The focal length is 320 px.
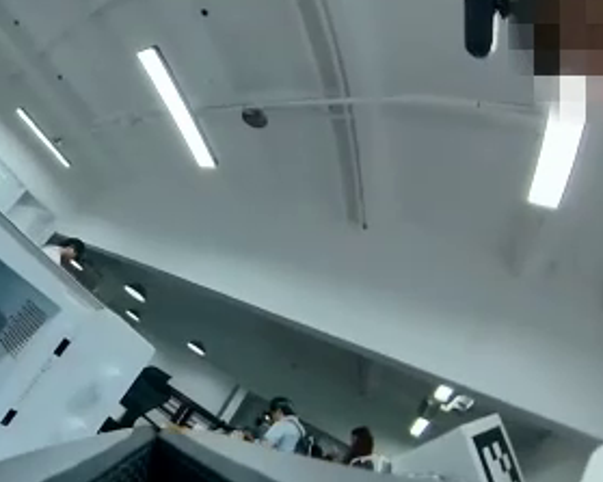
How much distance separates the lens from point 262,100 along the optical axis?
3.086m

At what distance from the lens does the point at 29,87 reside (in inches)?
142.23

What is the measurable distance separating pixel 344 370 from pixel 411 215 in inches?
105.25

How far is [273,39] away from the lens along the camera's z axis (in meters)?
2.601

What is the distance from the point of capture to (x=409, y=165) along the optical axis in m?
3.003

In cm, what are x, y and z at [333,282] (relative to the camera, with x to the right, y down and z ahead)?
(32.7, 40.1, 340.9)

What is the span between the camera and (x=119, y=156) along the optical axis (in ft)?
14.148

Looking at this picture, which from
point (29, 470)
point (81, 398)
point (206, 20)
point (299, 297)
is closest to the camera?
point (29, 470)

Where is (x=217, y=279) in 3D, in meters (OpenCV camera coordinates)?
(-0.899, 0.428, 3.528)

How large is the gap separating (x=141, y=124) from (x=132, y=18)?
133.7 cm

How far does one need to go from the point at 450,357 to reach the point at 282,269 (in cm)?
179.6

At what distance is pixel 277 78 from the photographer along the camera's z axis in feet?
9.410

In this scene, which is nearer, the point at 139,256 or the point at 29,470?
the point at 29,470

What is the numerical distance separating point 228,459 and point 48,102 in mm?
5713

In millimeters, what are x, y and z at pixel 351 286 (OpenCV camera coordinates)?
(493, 435, 3378)

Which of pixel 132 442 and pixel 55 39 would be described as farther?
pixel 55 39

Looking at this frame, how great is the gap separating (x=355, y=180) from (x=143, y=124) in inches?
101.52

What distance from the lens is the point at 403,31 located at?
2181 millimetres

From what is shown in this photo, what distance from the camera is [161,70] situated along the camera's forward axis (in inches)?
86.84

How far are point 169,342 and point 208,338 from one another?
0.710m

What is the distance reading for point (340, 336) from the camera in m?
3.120

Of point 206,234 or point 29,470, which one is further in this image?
point 206,234

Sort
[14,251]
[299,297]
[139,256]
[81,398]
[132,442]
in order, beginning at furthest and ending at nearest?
1. [139,256]
2. [299,297]
3. [81,398]
4. [14,251]
5. [132,442]
